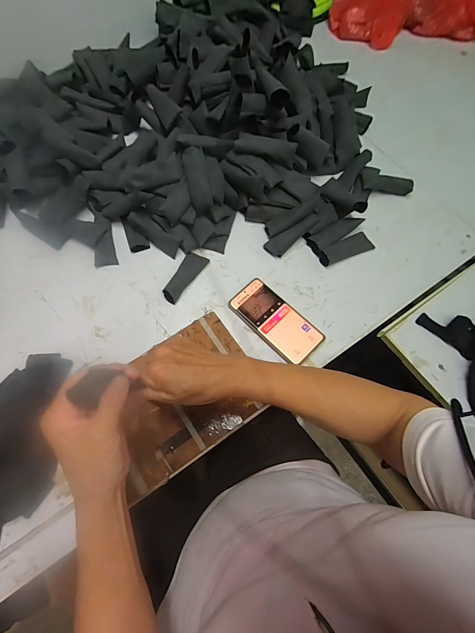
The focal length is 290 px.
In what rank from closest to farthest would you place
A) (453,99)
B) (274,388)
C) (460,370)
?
(274,388) → (460,370) → (453,99)

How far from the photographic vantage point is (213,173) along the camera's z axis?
0.522m

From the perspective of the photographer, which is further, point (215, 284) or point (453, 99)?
point (453, 99)

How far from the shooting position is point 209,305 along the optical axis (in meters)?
0.506

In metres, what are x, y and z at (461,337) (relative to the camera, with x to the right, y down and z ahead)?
(0.353, 0.036, 0.472)

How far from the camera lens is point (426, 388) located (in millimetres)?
476

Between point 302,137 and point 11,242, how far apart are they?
0.571m

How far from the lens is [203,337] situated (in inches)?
18.59

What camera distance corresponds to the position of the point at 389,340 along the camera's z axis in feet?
1.612

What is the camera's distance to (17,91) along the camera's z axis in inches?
23.68

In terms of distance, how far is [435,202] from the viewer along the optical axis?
627mm

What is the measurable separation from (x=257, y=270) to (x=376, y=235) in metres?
0.245

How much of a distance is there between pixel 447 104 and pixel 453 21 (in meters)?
0.184

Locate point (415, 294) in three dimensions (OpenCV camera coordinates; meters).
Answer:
(0.307, -0.033, 0.519)

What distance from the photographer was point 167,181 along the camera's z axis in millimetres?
520

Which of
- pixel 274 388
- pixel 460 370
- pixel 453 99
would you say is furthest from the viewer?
pixel 453 99

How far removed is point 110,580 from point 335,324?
445mm

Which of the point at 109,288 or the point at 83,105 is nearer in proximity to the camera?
the point at 109,288

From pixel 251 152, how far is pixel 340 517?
0.547 m

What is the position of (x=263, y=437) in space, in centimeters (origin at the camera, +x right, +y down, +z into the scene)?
(4.1, 20.1, 45.8)

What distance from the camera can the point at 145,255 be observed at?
0.546 meters

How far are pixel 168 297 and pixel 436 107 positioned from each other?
0.872m

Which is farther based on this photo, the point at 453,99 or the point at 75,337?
the point at 453,99
